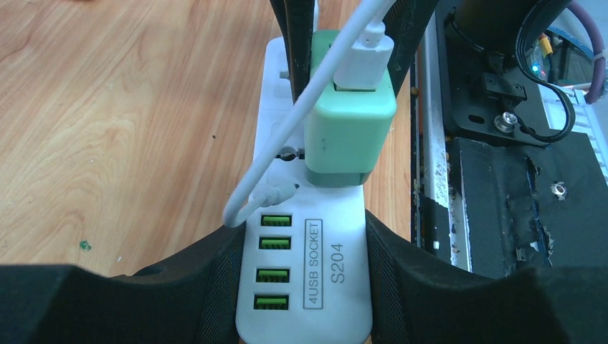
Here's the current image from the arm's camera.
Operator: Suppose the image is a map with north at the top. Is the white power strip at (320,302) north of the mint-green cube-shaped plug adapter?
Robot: No
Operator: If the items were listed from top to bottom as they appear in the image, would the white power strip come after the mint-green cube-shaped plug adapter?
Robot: Yes
